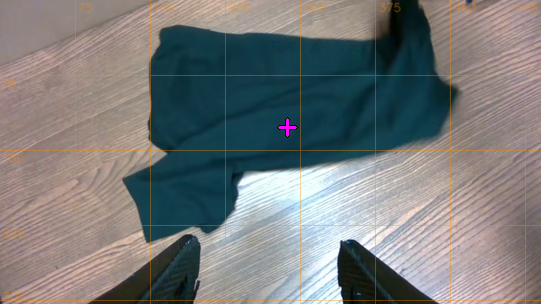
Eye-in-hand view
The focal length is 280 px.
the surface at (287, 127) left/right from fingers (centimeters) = right: 2.6
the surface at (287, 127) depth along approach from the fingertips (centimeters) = 35.3
